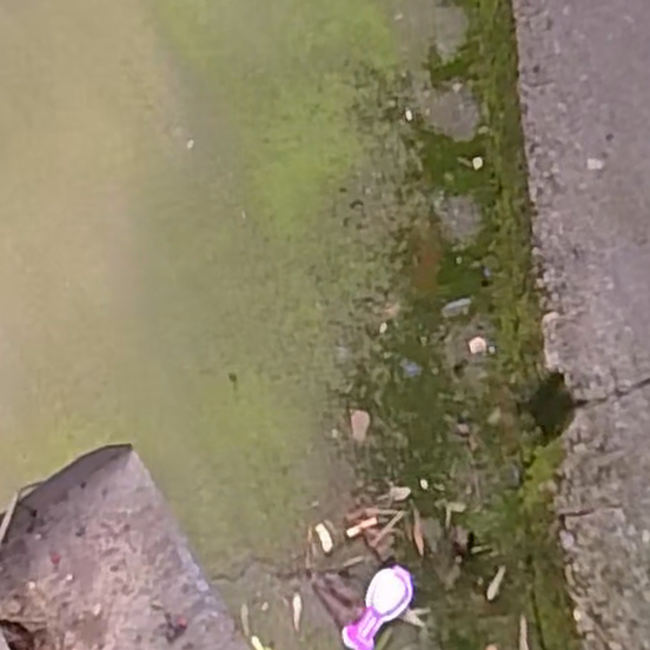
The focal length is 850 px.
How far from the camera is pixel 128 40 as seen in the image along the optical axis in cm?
155.8

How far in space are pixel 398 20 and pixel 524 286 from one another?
70.2 cm

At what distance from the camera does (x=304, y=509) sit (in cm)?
112.9

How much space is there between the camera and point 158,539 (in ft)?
3.59

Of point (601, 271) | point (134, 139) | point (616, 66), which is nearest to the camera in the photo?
point (601, 271)

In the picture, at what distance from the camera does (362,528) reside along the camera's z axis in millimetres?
1108

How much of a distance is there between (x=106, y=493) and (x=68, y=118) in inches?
27.60

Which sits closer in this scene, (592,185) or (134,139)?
(592,185)

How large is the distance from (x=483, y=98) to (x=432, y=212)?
235 millimetres

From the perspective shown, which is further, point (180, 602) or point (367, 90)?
point (367, 90)

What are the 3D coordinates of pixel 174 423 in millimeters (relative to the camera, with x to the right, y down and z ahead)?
(-211, 137, 1195)

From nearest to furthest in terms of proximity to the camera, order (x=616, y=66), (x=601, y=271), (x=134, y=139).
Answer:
(x=601, y=271), (x=616, y=66), (x=134, y=139)

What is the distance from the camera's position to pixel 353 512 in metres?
1.12

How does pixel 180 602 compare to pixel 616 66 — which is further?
pixel 616 66

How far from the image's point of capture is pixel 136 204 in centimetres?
137.1

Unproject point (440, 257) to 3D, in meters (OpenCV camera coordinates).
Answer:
(0.175, -0.104, 1.308)

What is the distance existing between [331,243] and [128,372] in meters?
0.36

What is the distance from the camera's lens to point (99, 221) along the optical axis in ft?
4.45

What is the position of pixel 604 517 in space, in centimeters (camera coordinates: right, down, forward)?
(29.0, 19.9, 93.0)

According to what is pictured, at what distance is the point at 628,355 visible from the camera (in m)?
0.99

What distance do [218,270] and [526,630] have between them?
649 millimetres

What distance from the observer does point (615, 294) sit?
3.381ft

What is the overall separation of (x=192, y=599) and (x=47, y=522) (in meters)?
0.21
